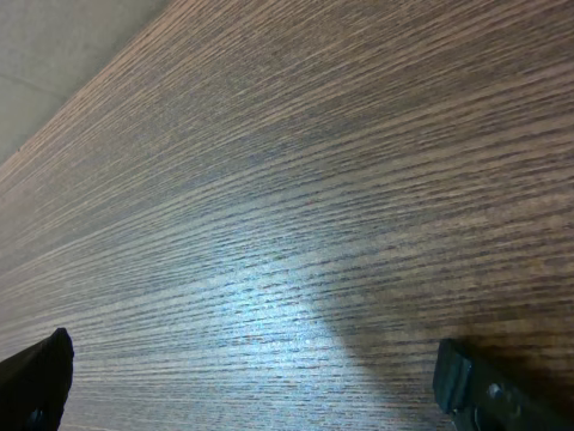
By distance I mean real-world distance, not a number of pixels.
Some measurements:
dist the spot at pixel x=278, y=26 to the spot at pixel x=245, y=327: 4.5 inches
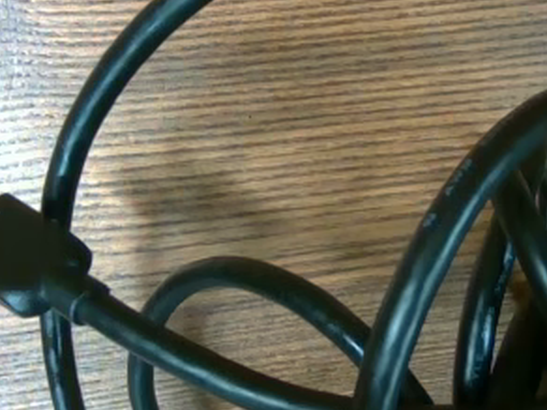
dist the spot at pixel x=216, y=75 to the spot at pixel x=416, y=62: 1.9 inches
